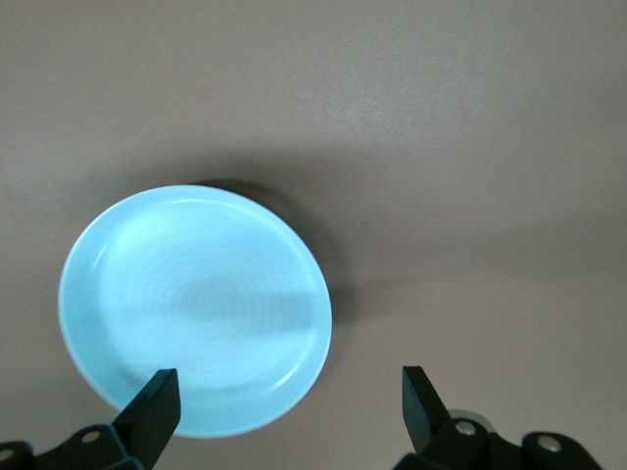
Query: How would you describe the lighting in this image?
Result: The lighting is soft and somewhat dim, with diffuse shadows and a few gentle highlights.
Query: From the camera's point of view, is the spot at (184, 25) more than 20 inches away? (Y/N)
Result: N.
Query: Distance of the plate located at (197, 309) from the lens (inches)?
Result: Approx. 10.9 inches.
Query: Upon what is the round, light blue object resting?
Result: The round, light blue object is resting on a plain greyish-beige surface.
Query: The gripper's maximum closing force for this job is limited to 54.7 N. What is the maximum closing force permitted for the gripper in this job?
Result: The maximum permitted closing force is 54.7 N.
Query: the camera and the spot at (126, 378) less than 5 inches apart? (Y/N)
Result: N.
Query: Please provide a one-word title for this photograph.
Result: Tableware
